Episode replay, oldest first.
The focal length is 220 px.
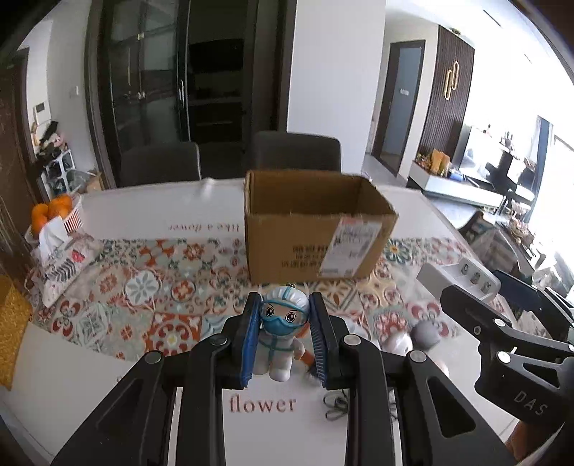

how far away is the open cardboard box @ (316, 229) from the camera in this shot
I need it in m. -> About 0.31 metres from the camera.
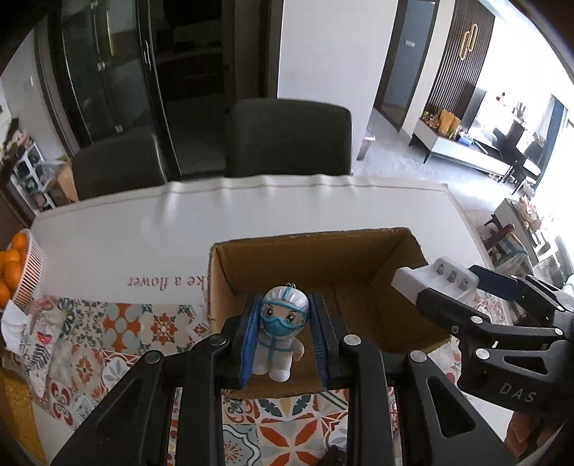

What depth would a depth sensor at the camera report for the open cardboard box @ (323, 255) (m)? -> The open cardboard box @ (323, 255) sits about 0.26 metres away.
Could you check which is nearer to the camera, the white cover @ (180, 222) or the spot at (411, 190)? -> Closer: the white cover @ (180, 222)
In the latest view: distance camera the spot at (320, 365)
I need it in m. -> Maybe 0.08 metres.
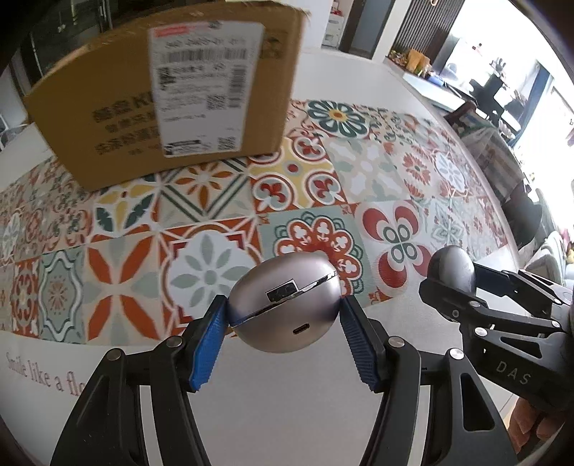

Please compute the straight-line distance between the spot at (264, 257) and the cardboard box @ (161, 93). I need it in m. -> Approximately 0.16 metres.
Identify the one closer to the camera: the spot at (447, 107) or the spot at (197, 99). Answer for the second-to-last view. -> It's the spot at (447, 107).
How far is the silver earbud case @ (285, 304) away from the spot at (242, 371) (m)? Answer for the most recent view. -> Close to 0.09 metres.
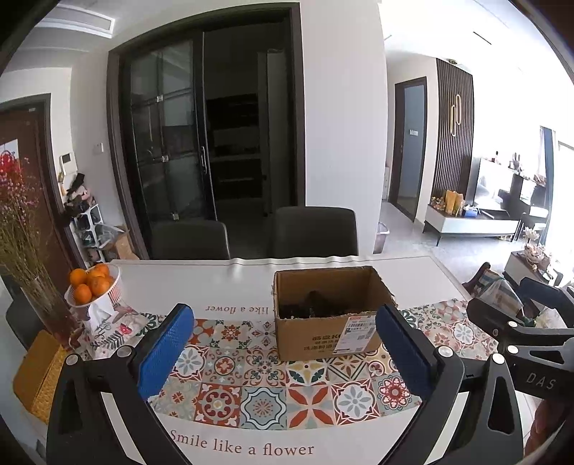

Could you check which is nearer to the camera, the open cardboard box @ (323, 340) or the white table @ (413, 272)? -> The open cardboard box sits closer.
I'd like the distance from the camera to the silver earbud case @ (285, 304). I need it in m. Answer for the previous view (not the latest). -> 0.10 metres.
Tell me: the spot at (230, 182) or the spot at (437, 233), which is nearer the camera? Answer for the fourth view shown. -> It looks like the spot at (437, 233) is nearer.
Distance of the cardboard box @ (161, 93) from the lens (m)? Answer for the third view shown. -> Roughly 0.12 metres from the viewpoint.
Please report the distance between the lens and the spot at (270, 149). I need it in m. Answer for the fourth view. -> 1.61 metres, roughly.
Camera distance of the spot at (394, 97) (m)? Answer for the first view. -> It's 2.73 metres away.
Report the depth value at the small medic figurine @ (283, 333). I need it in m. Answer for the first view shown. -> I'd estimate 0.10 metres.
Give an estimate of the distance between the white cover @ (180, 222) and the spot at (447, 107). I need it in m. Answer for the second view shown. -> 2.93 metres
